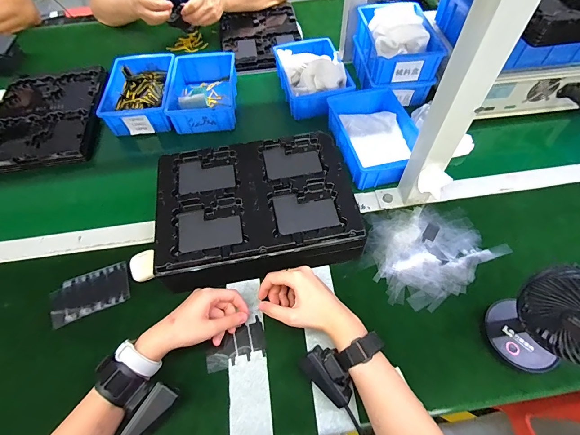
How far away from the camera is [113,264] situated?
0.51 m

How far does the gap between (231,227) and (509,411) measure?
1.15 meters

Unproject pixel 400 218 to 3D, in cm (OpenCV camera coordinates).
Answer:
(18.9, 0.1, 54.8)

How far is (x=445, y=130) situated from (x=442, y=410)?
354mm

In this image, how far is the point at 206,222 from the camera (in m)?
0.48

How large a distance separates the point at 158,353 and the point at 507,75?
0.77m

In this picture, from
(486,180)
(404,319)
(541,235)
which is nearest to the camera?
(404,319)

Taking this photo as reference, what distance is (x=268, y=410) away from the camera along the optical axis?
0.40m

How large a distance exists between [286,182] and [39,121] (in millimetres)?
571

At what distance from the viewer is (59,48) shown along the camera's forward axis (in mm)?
876

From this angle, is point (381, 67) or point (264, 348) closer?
point (264, 348)

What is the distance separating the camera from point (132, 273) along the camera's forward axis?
490 millimetres

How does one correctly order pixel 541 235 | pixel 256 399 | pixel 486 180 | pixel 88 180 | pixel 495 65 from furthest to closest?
pixel 88 180, pixel 486 180, pixel 541 235, pixel 256 399, pixel 495 65

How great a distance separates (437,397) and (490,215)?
31.1cm

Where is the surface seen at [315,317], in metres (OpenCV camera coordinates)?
(0.032, 0.128, 0.408)

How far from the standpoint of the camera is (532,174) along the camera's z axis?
0.60 m

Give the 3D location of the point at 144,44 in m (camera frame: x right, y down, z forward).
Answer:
(-0.425, -0.507, 0.936)

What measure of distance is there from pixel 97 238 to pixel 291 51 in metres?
0.55

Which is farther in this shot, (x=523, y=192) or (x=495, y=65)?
(x=523, y=192)

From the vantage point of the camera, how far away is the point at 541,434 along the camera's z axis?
1085 mm

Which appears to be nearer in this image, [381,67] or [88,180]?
[381,67]

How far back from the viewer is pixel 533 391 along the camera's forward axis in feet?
1.34

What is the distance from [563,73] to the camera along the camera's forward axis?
614mm
